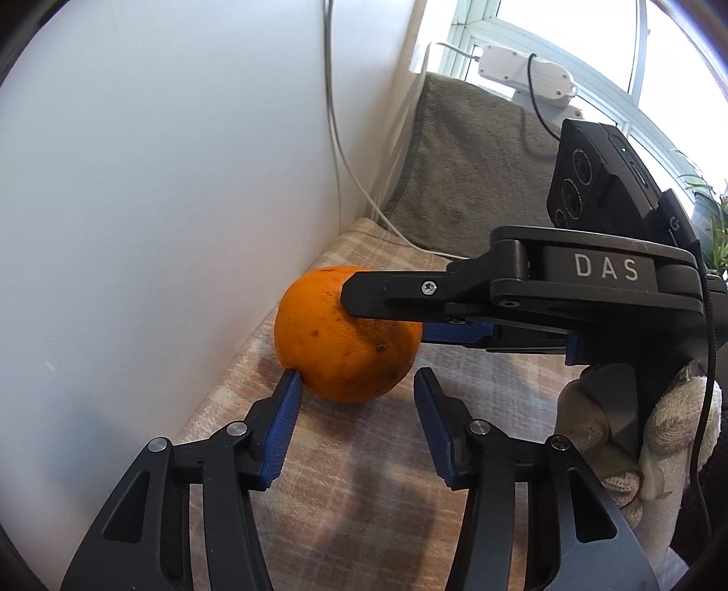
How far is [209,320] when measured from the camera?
117mm

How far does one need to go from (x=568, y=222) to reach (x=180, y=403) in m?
0.195

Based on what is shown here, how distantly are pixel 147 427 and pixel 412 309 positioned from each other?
119mm

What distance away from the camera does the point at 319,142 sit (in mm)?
153

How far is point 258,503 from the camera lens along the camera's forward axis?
98 millimetres

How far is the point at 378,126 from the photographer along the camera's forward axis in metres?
0.237

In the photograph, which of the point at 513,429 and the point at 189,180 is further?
the point at 513,429

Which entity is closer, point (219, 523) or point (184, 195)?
point (219, 523)

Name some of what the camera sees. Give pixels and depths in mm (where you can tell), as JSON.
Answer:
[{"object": "white wall", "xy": [159, 205], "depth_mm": 67}, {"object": "orange", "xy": [346, 337], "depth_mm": 118}, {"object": "grey towel", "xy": [469, 168], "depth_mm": 265}, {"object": "white power strip", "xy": [523, 73]}, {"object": "pink plaid cloth", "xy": [364, 478], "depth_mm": 120}]

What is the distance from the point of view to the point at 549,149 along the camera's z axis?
21.3 cm

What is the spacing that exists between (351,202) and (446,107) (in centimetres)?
14.8

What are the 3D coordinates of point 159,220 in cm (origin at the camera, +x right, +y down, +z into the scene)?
(-6.3, -2.6, 6.9)

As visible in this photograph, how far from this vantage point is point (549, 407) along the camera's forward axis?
174 millimetres

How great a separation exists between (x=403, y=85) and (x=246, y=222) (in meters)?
0.243

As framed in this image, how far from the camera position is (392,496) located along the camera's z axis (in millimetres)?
114

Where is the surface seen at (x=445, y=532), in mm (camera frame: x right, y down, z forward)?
(44, 116, 100)

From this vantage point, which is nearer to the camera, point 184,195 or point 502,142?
point 184,195

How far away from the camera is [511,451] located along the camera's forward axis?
0.206 feet
